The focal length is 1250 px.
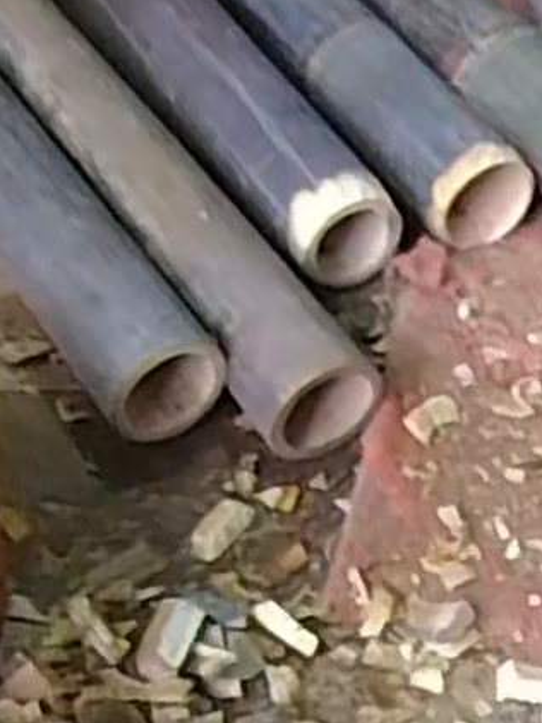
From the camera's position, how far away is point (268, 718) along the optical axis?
46.0cm

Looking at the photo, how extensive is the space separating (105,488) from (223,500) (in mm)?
54

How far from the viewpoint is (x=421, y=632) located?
48.4 cm

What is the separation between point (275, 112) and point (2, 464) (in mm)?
229

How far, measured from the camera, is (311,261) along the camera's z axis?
1.997 ft

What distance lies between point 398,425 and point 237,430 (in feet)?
0.237

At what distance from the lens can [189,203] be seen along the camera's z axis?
0.588 metres

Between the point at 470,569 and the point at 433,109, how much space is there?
0.260 metres

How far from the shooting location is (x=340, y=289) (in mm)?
628

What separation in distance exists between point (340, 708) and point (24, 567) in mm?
138

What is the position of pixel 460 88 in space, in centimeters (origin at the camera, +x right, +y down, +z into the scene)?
(10.1, -14.5, 67.9)

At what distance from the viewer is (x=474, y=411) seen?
56.4cm

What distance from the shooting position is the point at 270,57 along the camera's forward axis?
689mm

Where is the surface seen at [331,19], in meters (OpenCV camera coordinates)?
(0.034, -0.188, 0.703)

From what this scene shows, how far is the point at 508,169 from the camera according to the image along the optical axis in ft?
2.043

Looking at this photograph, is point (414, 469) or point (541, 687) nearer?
point (541, 687)

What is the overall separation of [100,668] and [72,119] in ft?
0.964

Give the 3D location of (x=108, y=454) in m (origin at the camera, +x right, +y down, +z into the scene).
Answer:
(-0.071, 0.041, 0.547)

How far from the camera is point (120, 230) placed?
576 mm
